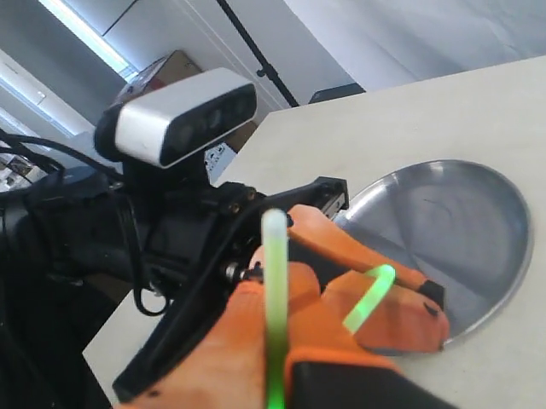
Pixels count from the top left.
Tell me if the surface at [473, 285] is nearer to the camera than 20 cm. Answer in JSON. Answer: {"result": false}
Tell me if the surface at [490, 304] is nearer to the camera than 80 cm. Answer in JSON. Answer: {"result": true}
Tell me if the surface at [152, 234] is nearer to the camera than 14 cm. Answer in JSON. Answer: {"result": false}
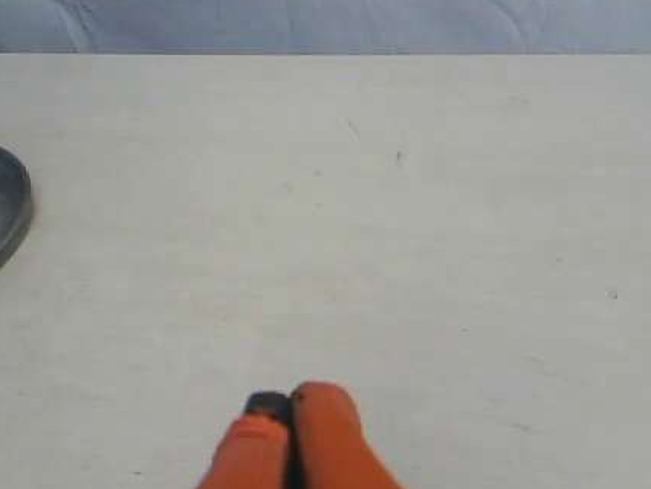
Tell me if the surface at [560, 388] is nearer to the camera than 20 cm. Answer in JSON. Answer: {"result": false}
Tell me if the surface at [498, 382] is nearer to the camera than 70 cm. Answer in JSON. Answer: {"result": true}
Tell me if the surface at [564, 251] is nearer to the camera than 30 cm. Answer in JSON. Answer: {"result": false}
